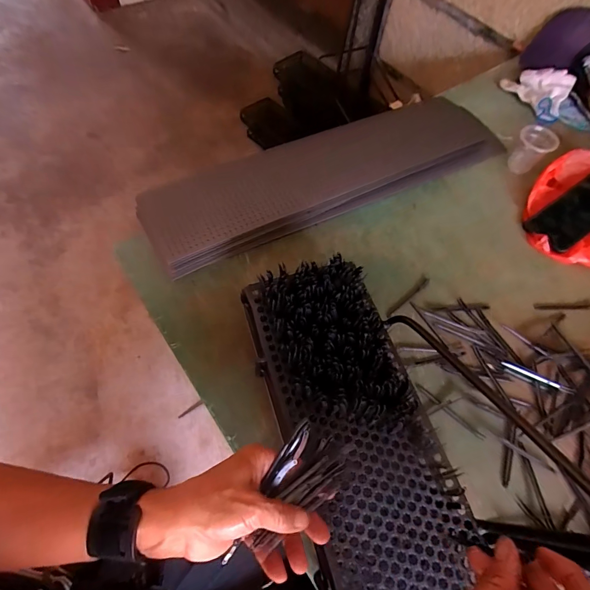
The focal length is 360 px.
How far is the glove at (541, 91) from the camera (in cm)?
79.6
